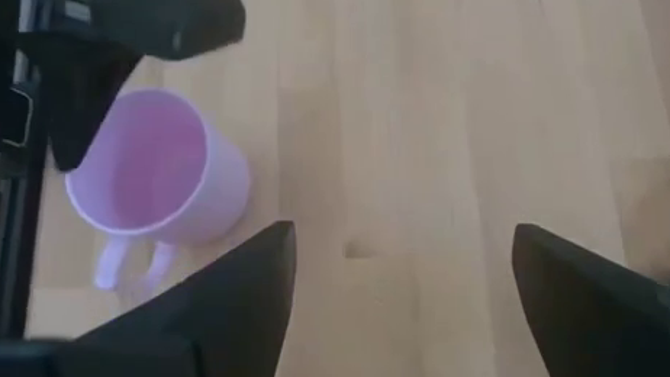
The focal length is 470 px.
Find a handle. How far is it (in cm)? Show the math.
Position in the image: (113, 254)
Edge pixels: (101, 289), (119, 238)
Span in the image = sqrt((119 - 101)^2 + (289 - 238)^2) = 54 px
Physical span: about 2.8 cm
Depth = focal length * physical span / span in the image = 470 * 2.8 / 54 = 24.4 cm
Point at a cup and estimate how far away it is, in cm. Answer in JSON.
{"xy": [158, 186], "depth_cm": 32.5}
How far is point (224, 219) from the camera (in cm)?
30.9
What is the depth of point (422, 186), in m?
0.330
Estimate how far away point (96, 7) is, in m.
0.154
